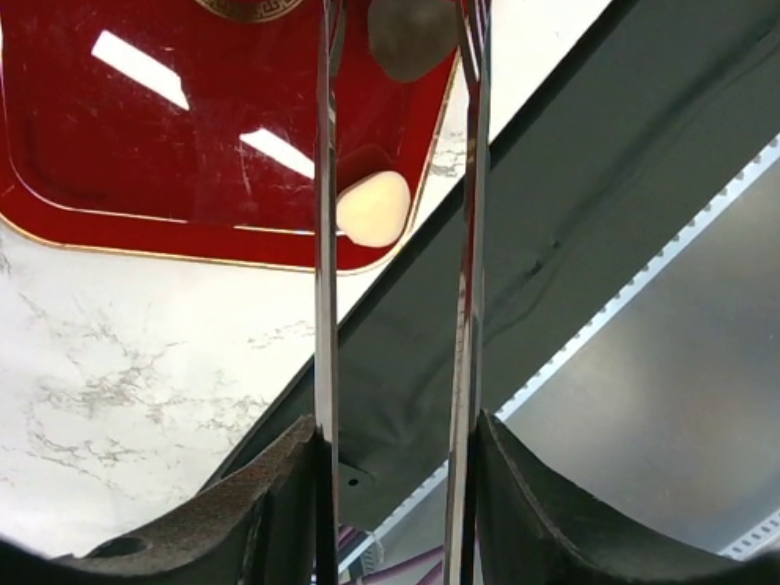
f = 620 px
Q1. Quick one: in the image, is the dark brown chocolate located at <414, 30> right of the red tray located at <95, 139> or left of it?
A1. Right.

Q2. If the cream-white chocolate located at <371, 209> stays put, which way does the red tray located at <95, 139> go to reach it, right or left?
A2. Right.

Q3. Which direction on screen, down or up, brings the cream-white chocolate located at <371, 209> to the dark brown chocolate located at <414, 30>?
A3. Up.

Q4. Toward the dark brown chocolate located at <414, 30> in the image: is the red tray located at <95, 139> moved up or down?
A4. Up.

